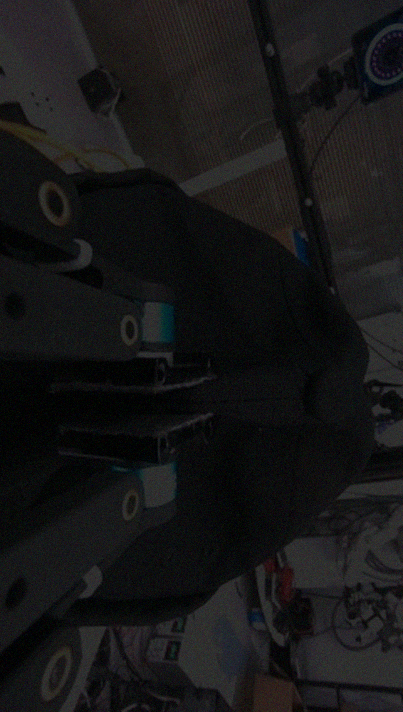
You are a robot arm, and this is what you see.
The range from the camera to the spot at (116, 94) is 2.04 m.
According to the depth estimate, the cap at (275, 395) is 0.11 m from the camera.
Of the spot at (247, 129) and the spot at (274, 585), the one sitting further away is the spot at (274, 585).
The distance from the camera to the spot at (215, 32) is 1.96 m.
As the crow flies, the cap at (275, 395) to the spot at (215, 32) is 2.55 m.
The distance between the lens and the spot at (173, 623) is 1.53 m.
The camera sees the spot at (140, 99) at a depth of 2.18 m.
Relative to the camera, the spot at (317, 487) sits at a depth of 0.15 m.
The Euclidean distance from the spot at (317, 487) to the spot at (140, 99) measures 2.61 m.
